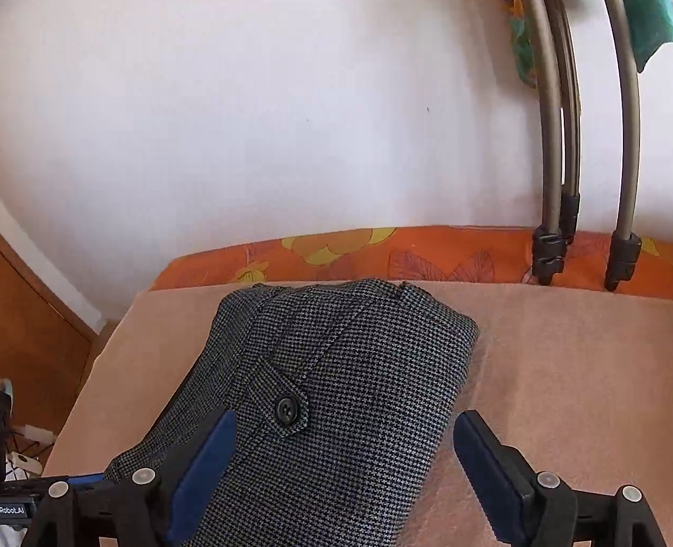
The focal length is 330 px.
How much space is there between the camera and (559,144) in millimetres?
155

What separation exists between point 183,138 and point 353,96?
0.232m

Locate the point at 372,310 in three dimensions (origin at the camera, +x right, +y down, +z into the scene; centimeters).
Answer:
(2.1, 2.1, 19.0)

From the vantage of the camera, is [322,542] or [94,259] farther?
[94,259]

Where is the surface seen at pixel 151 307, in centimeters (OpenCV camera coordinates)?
(-31.3, 4.8, 48.9)

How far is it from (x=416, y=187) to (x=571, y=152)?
6.07 inches

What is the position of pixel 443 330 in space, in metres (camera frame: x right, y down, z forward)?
(0.063, 0.033, 0.186)

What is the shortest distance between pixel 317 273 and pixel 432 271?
12.6 cm

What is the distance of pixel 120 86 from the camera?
31.7 cm

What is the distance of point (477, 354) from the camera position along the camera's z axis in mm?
208

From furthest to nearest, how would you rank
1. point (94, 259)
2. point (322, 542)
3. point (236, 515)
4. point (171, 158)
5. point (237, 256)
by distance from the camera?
point (94, 259), point (237, 256), point (171, 158), point (236, 515), point (322, 542)

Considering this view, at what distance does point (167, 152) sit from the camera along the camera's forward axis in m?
0.395

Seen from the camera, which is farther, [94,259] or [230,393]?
[94,259]

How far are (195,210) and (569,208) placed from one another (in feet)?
1.588

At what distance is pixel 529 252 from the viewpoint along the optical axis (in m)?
0.258

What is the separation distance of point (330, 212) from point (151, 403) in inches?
12.01

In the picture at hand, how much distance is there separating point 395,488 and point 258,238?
39.3 cm

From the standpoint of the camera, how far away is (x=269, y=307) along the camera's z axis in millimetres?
226

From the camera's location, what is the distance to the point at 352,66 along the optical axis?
0.783 feet

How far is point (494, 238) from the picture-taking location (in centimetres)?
28.7

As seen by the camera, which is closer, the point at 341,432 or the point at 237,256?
the point at 341,432

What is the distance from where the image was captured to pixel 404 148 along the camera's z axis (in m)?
0.284

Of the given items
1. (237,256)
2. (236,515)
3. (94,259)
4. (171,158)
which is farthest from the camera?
(94,259)
